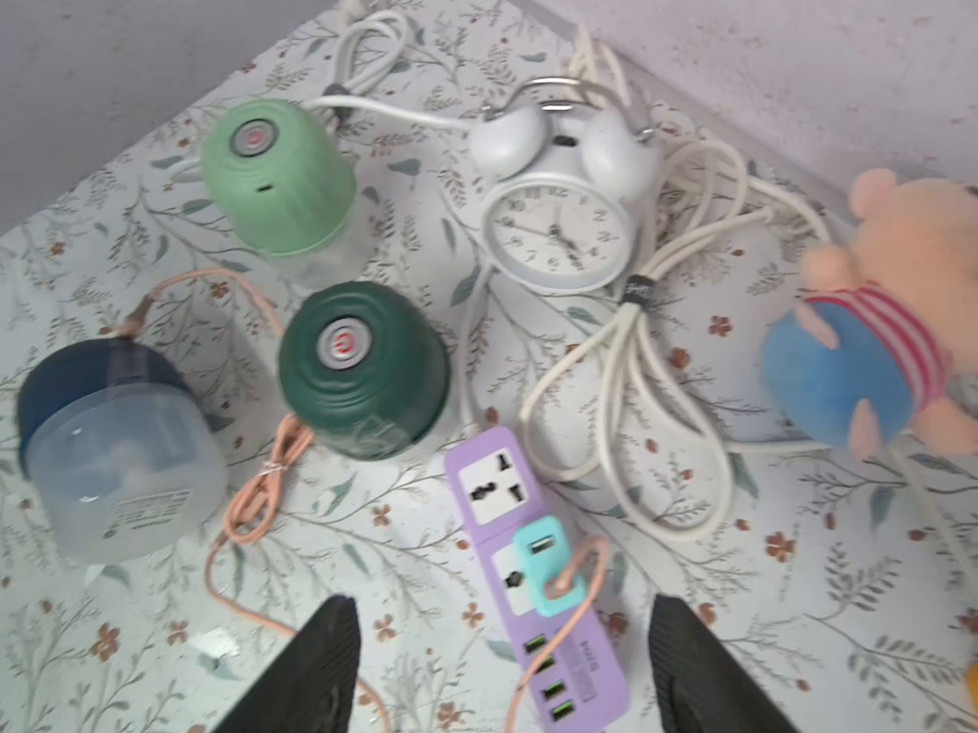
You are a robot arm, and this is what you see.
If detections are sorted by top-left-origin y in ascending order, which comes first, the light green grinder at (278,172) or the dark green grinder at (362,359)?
The light green grinder
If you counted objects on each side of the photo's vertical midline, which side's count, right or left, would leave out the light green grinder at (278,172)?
Right
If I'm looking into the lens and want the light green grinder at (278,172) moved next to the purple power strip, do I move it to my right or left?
Left
